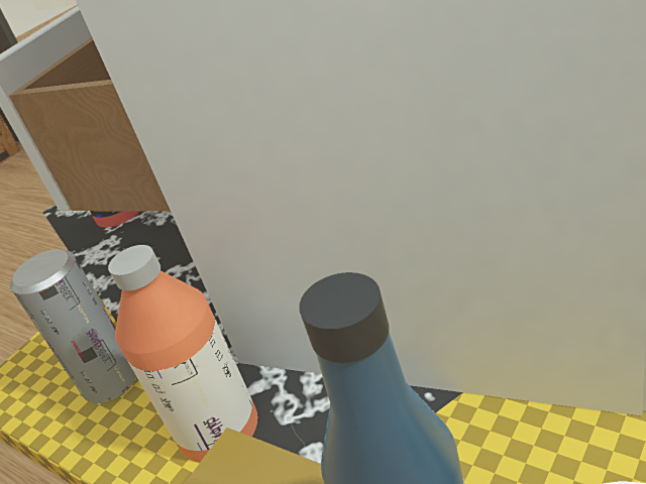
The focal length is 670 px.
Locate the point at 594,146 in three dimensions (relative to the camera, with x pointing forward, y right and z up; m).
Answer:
(0.336, 0.132, 0.047)

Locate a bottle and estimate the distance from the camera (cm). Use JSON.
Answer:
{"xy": [179, 354], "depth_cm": 42.7}

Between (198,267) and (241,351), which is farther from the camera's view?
(241,351)

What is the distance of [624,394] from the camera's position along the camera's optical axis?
43.3 cm

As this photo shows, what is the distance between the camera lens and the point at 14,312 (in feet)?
6.198

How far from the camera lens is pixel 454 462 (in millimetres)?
283

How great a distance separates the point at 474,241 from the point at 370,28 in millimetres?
139

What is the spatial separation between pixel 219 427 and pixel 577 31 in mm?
336

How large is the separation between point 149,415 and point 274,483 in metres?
0.192

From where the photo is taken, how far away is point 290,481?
15.16 inches

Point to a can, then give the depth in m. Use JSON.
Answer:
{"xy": [74, 324], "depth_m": 0.513}

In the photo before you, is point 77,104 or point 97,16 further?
point 77,104

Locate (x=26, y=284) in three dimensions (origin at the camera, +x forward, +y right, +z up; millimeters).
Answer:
(492, -223, -32)

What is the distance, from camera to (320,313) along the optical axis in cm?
23.8

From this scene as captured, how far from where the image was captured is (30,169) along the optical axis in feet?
8.916

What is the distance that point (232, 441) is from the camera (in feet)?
1.372

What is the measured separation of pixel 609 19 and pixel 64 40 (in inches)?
16.07

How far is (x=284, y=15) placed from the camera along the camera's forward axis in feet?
1.140

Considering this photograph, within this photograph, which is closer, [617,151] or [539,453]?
[617,151]
